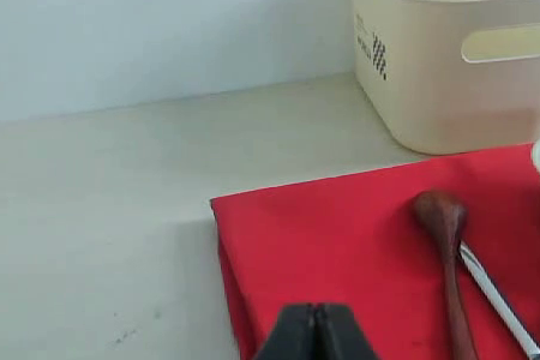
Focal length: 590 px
### In the camera's view, which direction should the gripper travel to reach the spoon at <439, 210>, right or left?
Options: right | left
right

### After mirroring the image left-to-right, is the spoon at <439, 210> on the right or left side?
Options: right | left
left

